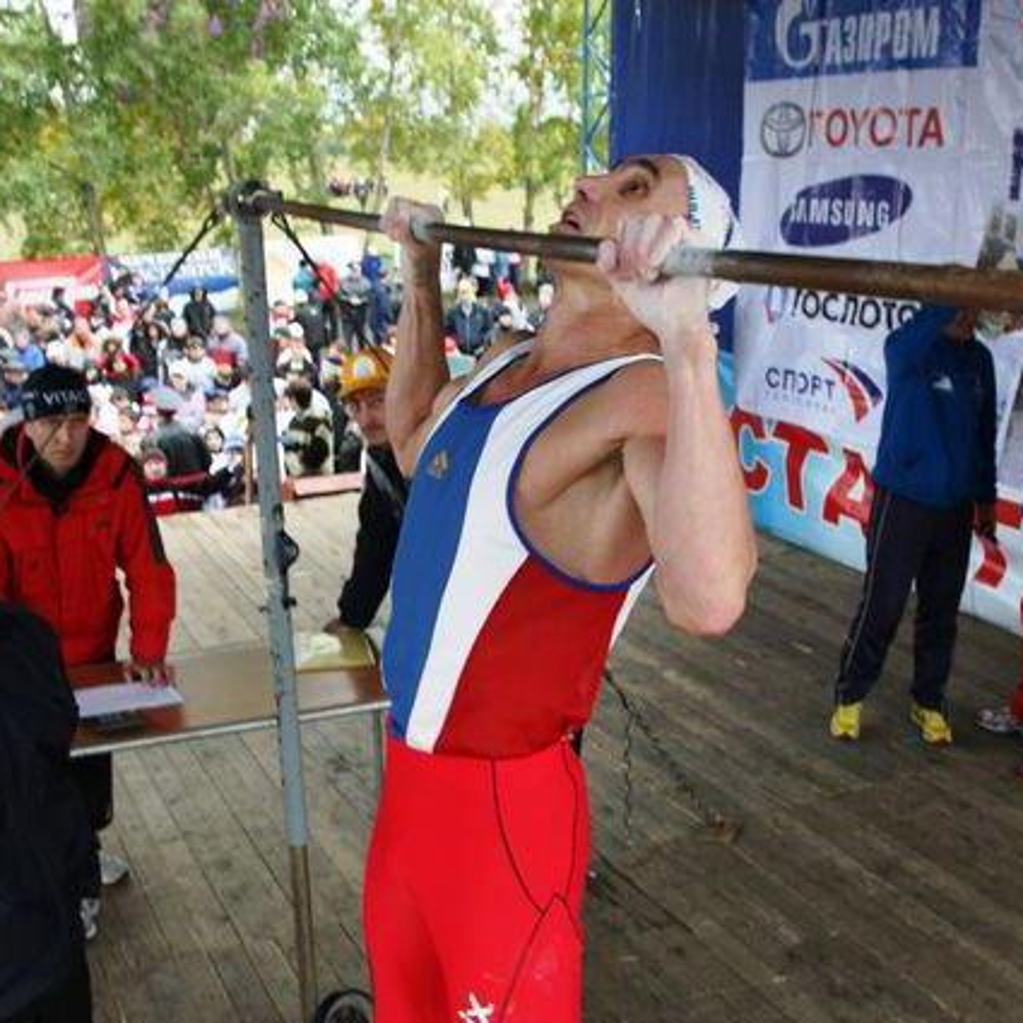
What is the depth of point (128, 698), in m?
3.18
